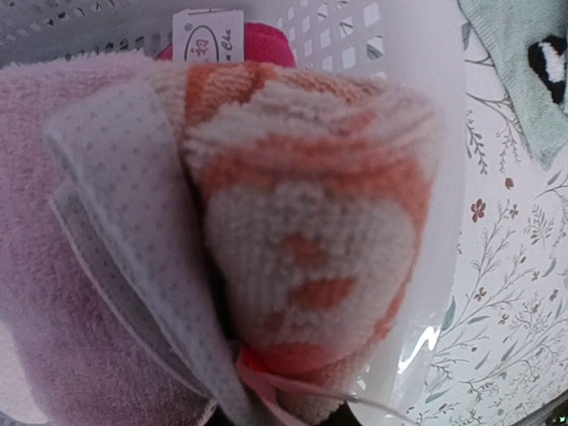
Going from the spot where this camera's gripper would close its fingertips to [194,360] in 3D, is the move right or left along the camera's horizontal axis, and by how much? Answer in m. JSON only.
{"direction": "left", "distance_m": 0.017}

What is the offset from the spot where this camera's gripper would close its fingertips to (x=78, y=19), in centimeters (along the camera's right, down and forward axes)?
(-11.3, -15.7, 2.5)

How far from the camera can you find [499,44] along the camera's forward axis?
164mm

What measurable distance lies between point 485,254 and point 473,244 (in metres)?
0.019

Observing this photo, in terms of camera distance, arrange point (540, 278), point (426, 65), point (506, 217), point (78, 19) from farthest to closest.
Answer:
point (540, 278)
point (506, 217)
point (426, 65)
point (78, 19)

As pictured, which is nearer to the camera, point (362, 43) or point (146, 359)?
point (146, 359)

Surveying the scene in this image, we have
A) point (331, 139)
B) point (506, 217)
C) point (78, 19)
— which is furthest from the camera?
point (506, 217)

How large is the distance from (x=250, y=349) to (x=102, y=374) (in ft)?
0.114

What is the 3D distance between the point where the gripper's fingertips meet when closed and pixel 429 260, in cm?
14.8

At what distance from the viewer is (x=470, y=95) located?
0.563ft

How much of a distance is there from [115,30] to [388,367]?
307 mm

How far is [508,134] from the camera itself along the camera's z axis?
0.182 m

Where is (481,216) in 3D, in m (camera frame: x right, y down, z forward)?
(0.152, 0.006, 0.196)

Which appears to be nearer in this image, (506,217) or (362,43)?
(362,43)

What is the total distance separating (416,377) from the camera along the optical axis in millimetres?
230

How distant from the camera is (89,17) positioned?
0.120m

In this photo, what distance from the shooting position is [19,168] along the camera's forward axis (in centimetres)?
3.9

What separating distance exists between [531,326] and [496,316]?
85 millimetres

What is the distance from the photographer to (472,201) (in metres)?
0.192

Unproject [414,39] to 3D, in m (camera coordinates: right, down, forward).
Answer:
(0.084, -0.107, 0.158)

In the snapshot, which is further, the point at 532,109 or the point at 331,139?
the point at 532,109

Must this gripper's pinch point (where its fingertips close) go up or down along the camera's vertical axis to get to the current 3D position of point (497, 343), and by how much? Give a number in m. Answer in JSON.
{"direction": "down", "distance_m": 0.090}

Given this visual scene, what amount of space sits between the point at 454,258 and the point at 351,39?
0.611ft

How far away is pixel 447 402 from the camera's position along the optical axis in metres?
0.253

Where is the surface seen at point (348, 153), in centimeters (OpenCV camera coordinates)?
(1.0, -0.8, 4.3)

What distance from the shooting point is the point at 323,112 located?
0.147 ft

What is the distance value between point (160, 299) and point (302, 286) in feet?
0.080
